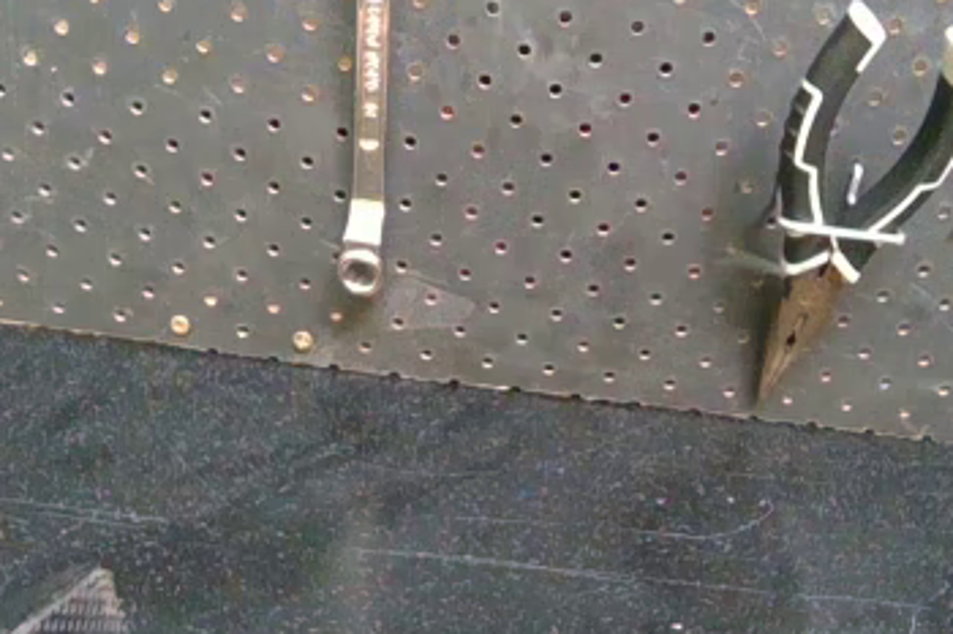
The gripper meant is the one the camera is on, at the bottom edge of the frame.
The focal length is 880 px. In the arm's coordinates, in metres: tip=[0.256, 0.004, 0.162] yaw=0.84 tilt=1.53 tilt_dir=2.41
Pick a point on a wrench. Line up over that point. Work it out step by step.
Wrench: at (368, 47)
Going straight down, the gripper lands: below the image
Offset right in the image ≈ -0.066 m
Offset up in the image ≈ 0.256 m
Image right, in the arm's axes = (cos(yaw), sin(yaw)) = (cos(0.84), sin(0.84)) = (0.667, 0.745)
Image up, in the arm's axes = (-sin(yaw), cos(yaw)) = (-0.745, 0.667)
Move = offset right * image right + offset up * image up = -0.066 * (0.667, 0.745) + 0.256 * (-0.745, 0.667) = (-0.235, 0.122) m
Target = tip + move = (0.256, 0.004) + (-0.235, 0.122) = (0.021, 0.126) m
Distance to move = sqrt((-0.235)^2 + 0.122^2) = 0.265 m
Lined up already (within 0.02 m)? 0.265 >= 0.02, so no
